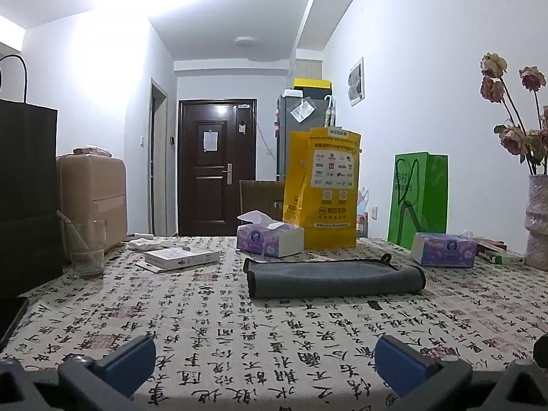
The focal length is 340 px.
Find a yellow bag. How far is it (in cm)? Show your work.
Pixel: (320, 195)
Edges: (285, 187), (357, 189)
Size in the image = √((357 − 285)² + (189 − 187)²) = 72 px
Physical size ≈ 18.9 cm
Distance from the camera = focal length × physical size ÷ size in the image = 340 × 18.9 ÷ 72 = 89.2 cm
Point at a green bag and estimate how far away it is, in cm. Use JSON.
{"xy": [420, 175], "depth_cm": 82.5}
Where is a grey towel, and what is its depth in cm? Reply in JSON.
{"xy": [358, 282], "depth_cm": 51.0}
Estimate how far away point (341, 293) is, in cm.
50.8
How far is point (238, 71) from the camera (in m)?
4.519
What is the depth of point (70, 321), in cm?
38.2
